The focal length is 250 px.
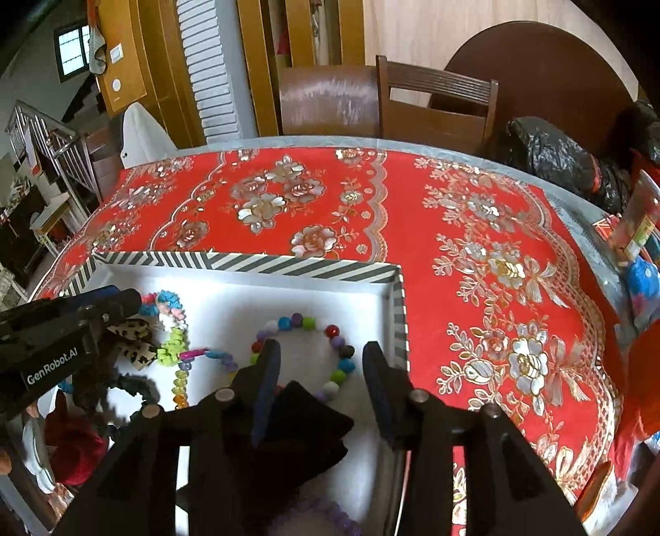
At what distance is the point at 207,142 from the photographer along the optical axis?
0.942 metres

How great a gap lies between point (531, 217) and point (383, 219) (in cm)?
23.2

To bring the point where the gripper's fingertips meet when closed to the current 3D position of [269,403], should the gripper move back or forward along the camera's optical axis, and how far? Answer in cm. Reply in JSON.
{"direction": "back", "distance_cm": 4.0}

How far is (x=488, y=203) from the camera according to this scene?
0.891ft

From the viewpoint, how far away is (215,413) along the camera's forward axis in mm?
66

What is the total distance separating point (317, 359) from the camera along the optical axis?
0.538 ft

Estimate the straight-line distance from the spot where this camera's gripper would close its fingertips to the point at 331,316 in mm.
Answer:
56

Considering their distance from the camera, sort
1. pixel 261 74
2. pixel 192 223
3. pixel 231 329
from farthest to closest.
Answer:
pixel 261 74
pixel 192 223
pixel 231 329

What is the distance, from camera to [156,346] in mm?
167

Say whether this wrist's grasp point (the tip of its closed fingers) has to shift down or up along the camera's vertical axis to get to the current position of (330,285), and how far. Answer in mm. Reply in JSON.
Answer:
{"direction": "up", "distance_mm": 34}

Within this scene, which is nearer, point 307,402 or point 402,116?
point 307,402

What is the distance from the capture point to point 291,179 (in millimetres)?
318

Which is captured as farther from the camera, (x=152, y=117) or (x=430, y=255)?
(x=152, y=117)

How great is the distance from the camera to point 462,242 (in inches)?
8.96

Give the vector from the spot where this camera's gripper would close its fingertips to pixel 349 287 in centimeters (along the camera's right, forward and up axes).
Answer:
(2.1, 5.7, 3.3)

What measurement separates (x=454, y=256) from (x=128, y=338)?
0.967ft

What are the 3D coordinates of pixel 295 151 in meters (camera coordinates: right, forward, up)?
(-0.039, 0.372, 0.214)

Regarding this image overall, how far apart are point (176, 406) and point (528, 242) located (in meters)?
0.387

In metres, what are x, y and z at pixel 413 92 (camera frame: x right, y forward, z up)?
(0.333, 0.654, 0.663)

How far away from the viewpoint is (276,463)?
9.9cm

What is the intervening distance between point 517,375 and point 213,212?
0.354m

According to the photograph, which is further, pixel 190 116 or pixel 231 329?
pixel 190 116

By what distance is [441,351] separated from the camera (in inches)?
6.36

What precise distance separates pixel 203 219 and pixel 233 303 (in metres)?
0.145

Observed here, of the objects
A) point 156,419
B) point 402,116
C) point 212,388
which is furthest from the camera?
point 402,116

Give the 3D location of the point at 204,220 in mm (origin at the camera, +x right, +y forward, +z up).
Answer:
(-139, 278, 75)

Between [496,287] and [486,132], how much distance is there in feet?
2.295
